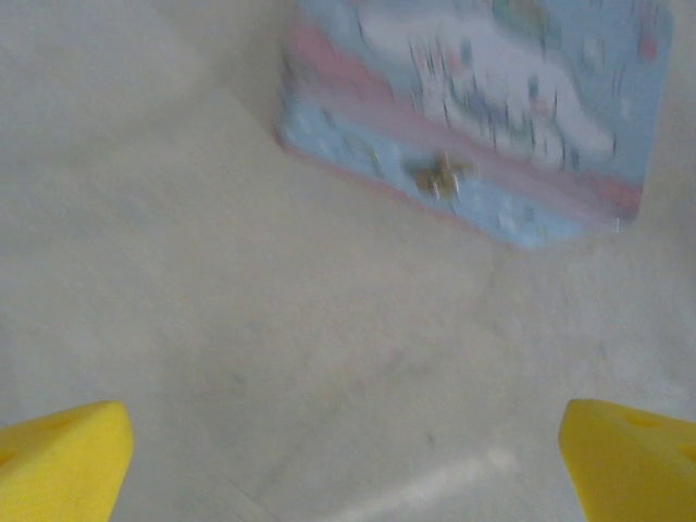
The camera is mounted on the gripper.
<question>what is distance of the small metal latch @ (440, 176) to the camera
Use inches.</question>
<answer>7.9</answer>
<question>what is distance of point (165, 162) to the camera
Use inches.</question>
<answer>8.7</answer>
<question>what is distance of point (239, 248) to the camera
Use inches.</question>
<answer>8.8</answer>
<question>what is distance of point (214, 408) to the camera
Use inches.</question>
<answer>8.2</answer>
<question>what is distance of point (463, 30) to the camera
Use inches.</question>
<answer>7.3</answer>
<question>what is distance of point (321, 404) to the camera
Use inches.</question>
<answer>8.7</answer>
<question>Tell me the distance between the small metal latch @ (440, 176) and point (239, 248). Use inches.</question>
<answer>4.2</answer>
